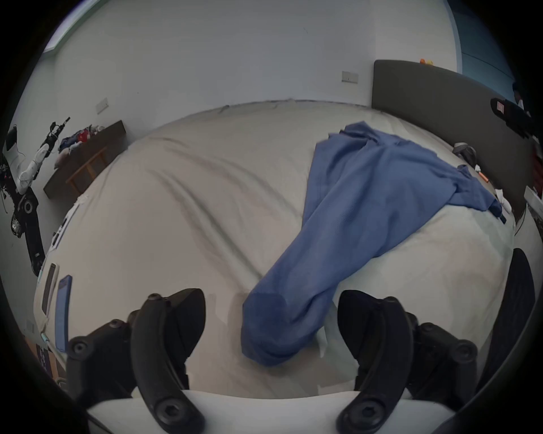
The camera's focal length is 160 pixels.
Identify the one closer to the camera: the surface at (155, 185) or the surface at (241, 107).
surface at (155, 185)

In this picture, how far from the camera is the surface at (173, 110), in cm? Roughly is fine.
92

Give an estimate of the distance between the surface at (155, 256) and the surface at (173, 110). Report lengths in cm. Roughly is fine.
132

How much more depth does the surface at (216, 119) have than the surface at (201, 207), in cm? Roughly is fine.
46

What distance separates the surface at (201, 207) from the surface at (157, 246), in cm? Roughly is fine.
8

